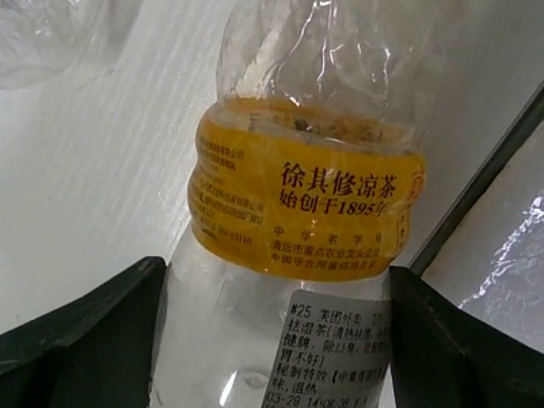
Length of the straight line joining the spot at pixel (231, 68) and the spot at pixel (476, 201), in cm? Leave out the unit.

8.0

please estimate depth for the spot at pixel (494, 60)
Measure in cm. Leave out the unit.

14.1

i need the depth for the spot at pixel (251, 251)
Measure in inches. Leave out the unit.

4.6

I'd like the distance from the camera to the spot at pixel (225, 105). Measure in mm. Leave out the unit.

124

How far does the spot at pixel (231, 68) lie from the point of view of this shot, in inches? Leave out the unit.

5.1

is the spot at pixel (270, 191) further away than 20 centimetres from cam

no

